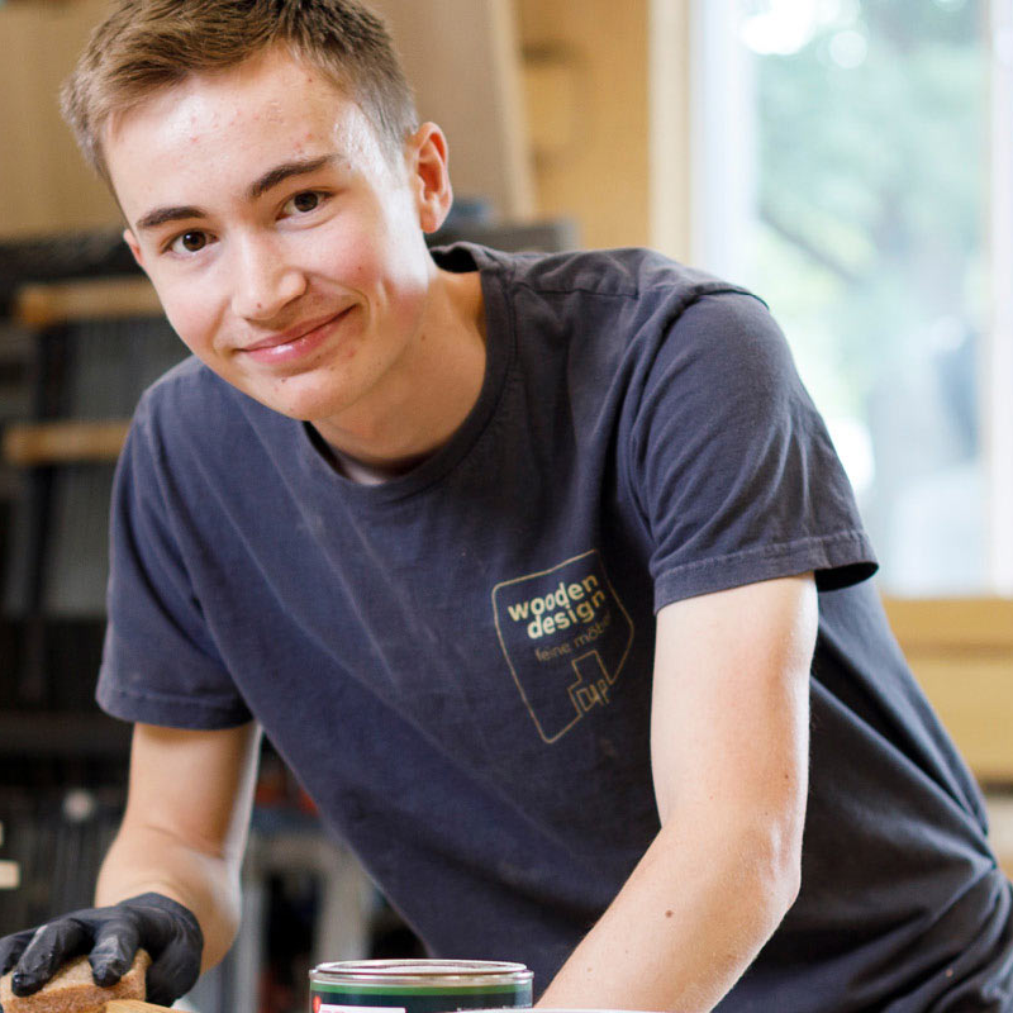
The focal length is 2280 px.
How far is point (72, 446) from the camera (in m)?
4.68
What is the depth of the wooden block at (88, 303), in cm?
475.0
